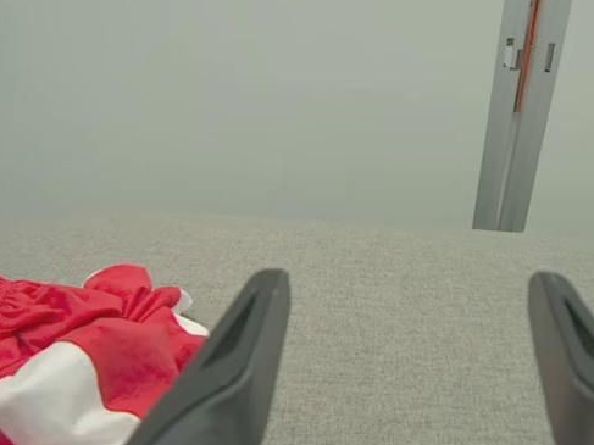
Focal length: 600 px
- Between the spot at pixel 566,377 and the spot at pixel 323,72, which is further from where the shot was taken? Tell me briefly.
- Looks like the spot at pixel 323,72.
- What depth does the camera see the spot at pixel 249,77 at? [cm] No need to be exact. Tell me briefly.
- Roughly 80 cm.
- Give me the range from the camera to the spot at pixel 427,92. [cm] No need to be exact. Answer in a sentence.
- The spot at pixel 427,92 sits about 77 cm away.
